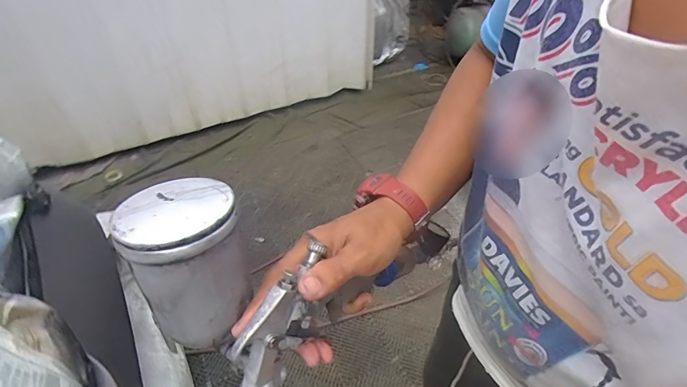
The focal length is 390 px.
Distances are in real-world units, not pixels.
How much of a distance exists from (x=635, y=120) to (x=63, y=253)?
77.8 cm

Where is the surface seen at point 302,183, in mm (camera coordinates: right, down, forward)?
(-220, -55, 2087)

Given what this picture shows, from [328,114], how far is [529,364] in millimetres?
2349

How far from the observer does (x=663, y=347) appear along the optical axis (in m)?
0.214

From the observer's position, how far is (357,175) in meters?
2.162

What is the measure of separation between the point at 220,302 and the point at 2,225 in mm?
341

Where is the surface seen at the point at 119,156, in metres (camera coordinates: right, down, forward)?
(-1.269, -0.208, 2.219)

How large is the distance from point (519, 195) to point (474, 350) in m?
0.278

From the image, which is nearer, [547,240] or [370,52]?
[547,240]

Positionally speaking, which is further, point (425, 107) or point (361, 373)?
point (425, 107)

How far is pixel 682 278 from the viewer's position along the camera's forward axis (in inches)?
7.60

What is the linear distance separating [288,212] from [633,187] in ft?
5.810

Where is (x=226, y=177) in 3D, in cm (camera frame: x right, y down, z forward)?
(-63.6, -8.8, 212.0)

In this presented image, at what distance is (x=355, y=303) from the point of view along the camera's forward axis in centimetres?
37.0

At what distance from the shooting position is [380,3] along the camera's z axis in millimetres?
2569

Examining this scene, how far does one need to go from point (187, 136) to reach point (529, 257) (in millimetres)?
2351

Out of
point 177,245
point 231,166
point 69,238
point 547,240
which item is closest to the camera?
point 177,245

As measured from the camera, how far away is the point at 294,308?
30.0 cm

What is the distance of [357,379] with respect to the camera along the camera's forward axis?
132.0cm

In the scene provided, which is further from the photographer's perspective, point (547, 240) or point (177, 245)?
point (547, 240)

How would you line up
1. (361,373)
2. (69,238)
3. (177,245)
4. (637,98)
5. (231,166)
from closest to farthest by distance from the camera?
1. (637,98)
2. (177,245)
3. (69,238)
4. (361,373)
5. (231,166)

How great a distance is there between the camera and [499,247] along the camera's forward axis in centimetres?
37.0

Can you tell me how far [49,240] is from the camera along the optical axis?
25.23 inches
